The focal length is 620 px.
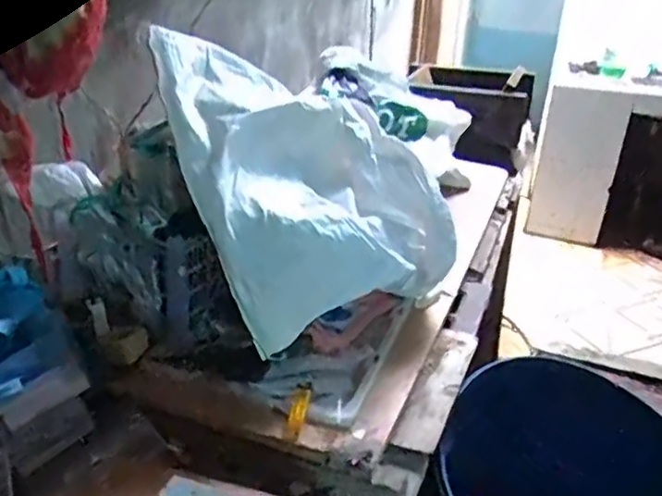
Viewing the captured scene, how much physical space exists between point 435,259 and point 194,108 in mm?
475

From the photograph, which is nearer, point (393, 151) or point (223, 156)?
point (223, 156)

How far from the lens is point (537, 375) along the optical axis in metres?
1.252

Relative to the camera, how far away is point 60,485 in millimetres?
750

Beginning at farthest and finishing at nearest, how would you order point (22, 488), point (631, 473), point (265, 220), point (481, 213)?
point (481, 213) > point (631, 473) > point (265, 220) > point (22, 488)

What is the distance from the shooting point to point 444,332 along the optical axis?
113.8 cm

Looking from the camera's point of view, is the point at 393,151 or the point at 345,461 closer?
the point at 345,461

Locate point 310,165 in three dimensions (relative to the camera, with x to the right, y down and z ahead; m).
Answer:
(-0.038, -0.152, 1.142)

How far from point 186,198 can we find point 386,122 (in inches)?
29.95

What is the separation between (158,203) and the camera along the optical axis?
0.995 m

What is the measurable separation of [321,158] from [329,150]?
0.022 metres

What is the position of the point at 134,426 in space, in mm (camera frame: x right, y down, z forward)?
(-259, 235, 822)

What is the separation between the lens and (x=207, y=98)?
0.974 m

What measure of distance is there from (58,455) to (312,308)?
389 millimetres

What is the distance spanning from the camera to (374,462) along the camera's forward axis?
82.4cm

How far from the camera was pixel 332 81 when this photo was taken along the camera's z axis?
66.06 inches

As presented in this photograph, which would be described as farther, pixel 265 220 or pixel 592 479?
pixel 592 479

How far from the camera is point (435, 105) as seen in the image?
178.2 centimetres

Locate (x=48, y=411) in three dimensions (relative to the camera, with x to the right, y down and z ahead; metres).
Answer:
(-0.353, 0.204, 0.777)

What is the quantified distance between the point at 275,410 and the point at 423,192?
466 millimetres

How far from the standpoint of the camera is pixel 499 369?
4.182 ft

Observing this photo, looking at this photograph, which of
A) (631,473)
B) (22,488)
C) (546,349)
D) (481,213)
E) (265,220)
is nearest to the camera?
(22,488)

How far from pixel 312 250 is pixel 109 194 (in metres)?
0.333
